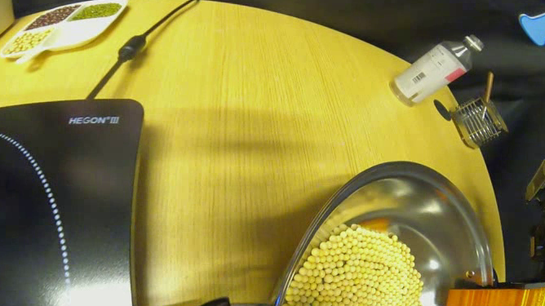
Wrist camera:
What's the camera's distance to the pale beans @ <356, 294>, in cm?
18.3 centimeters
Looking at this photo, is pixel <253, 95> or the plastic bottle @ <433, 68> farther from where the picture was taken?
The plastic bottle @ <433, 68>
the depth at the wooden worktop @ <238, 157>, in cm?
21.7 centimeters
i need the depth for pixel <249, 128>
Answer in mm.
238 millimeters
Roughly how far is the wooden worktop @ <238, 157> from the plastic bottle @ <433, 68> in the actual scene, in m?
0.311 meters
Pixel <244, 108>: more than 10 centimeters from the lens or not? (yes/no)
Yes
